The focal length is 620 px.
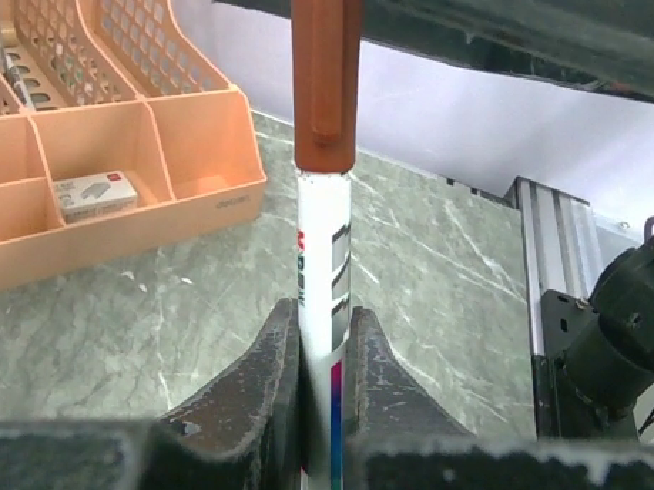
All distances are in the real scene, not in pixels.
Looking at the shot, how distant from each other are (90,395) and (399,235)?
0.302m

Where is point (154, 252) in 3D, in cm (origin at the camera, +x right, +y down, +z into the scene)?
(-12.8, 0.6, 46.8)

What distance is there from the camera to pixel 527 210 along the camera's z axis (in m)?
0.662

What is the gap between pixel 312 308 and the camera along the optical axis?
0.374 feet

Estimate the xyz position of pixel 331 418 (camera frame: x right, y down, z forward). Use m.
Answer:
(0.001, 0.031, 0.112)

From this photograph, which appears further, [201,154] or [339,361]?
[201,154]

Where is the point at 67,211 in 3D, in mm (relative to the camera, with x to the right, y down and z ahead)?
(-171, -22, 417)

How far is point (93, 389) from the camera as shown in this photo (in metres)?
0.374

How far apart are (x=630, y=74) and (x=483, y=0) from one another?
2.7 cm

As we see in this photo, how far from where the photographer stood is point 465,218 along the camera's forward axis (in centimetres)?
62.0

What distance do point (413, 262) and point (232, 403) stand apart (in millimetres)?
467

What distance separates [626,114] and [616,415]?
0.338m

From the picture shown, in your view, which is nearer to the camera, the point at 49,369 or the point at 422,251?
the point at 49,369

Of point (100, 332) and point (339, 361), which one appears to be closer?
point (339, 361)

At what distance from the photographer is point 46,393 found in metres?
0.364

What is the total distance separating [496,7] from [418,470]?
0.054 m

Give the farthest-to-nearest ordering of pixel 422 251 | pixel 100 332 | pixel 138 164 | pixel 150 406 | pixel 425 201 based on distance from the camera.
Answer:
pixel 425 201 → pixel 422 251 → pixel 138 164 → pixel 100 332 → pixel 150 406

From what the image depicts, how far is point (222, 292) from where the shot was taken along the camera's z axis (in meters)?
0.458

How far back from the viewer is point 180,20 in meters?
0.666

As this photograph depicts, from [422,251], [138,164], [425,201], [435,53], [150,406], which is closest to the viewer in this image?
[435,53]

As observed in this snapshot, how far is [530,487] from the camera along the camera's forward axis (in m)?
0.032

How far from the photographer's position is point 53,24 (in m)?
0.544

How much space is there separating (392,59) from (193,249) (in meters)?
0.315
